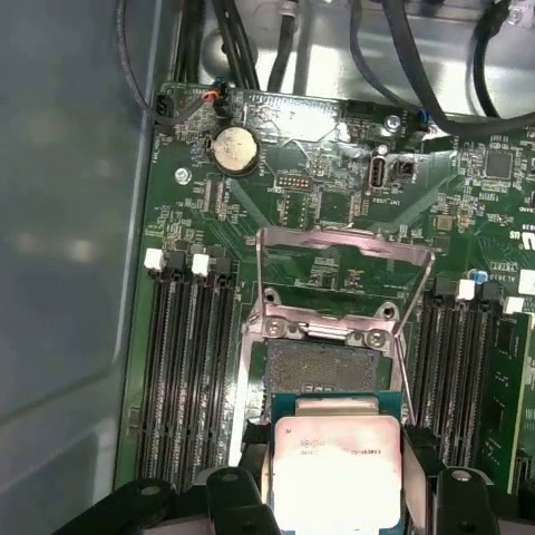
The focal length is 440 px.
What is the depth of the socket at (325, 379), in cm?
20.3
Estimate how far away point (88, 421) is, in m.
0.18
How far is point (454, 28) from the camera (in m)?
0.22
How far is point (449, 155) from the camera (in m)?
0.21
